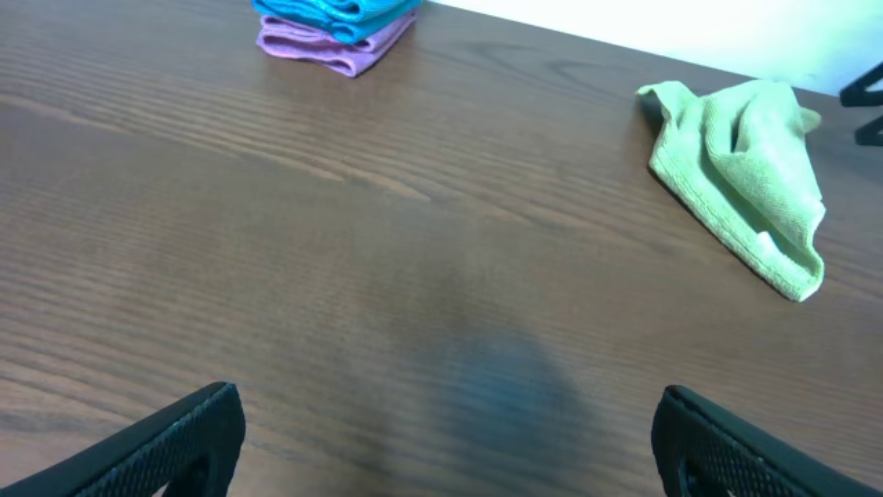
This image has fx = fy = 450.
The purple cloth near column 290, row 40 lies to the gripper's left.
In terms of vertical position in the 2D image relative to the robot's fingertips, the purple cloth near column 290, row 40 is further up.
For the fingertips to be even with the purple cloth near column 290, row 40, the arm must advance 378mm.
